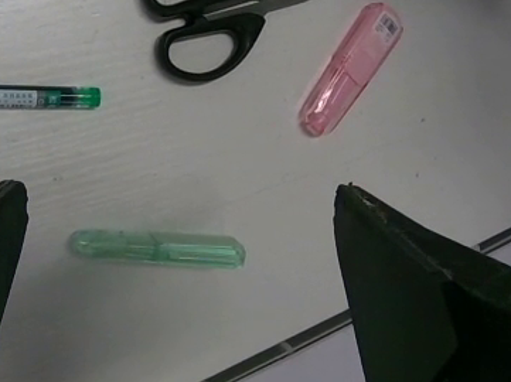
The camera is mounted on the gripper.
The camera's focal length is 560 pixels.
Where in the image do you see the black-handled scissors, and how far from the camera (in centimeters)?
x=237, y=14, 28.2 centimetres

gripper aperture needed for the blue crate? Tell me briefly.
I don't see the blue crate anywhere in the frame.

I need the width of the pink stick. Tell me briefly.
A gripper closing on the pink stick needs an opening of about 2.5 centimetres.

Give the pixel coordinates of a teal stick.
x=156, y=246

